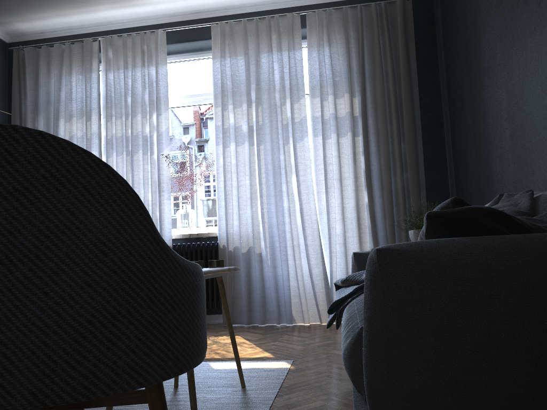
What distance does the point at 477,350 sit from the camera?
797 millimetres

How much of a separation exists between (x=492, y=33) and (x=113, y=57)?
10.9 ft

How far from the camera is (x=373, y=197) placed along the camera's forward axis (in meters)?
4.03

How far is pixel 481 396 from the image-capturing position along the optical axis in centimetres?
80

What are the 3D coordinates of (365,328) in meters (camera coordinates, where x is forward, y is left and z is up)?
(0.93, -0.18, -0.23)

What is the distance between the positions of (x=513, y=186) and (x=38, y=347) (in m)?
2.54

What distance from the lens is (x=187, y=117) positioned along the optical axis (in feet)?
15.8

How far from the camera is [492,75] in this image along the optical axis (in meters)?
2.85

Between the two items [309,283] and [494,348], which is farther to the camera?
[309,283]

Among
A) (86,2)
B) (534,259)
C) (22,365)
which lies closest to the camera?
(22,365)

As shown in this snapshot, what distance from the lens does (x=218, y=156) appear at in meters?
4.30

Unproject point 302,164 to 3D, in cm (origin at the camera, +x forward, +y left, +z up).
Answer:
(414, -25, 42)

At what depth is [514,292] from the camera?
0.80 meters

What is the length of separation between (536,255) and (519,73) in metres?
1.95

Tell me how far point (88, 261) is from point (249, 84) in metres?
3.70

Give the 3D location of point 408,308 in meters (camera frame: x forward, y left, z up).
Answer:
(0.83, -0.24, -0.17)

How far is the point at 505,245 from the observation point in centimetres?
86

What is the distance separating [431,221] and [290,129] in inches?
131

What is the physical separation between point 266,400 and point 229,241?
2.35m

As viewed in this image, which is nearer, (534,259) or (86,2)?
(534,259)

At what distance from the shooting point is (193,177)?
4744mm

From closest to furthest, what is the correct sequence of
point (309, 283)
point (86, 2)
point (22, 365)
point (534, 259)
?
point (22, 365), point (534, 259), point (309, 283), point (86, 2)

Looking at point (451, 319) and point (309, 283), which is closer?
point (451, 319)
